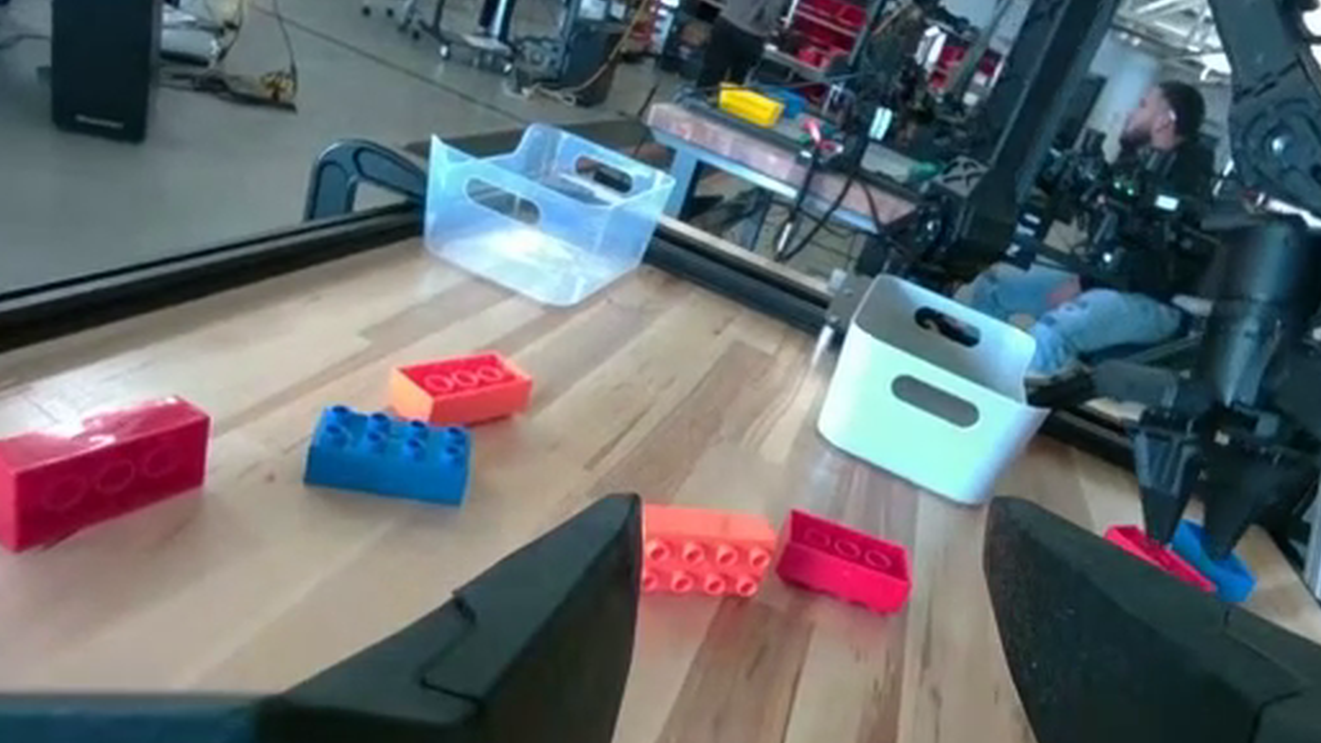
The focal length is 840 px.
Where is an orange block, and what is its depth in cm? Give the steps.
Position in the image: (710, 548)
Endpoints: (703, 592), (710, 510)
Size in the image = sqrt((710 - 703)^2 + (592 - 510)^2) = 82 px
Real size ≈ 3.6 cm
Depth = focal length * real size / size in the image = 840 * 3.6 / 82 = 36.9 cm
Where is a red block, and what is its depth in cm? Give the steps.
Position in the image: (65, 476)
Endpoints: (82, 421), (107, 521)
Size in the image = sqrt((107 - 82)^2 + (521 - 421)^2) = 103 px
Real size ≈ 3.6 cm
Depth = focal length * real size / size in the image = 840 * 3.6 / 103 = 29.4 cm
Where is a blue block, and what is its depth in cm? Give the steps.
Position in the image: (379, 453)
Endpoints: (312, 443), (469, 467)
Size in the image = sqrt((469 - 312)^2 + (467 - 443)^2) = 159 px
Real size ≈ 6.3 cm
Depth = focal length * real size / size in the image = 840 * 6.3 / 159 = 33.3 cm
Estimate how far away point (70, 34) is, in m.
2.538
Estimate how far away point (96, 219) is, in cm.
220.8
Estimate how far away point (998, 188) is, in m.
0.683
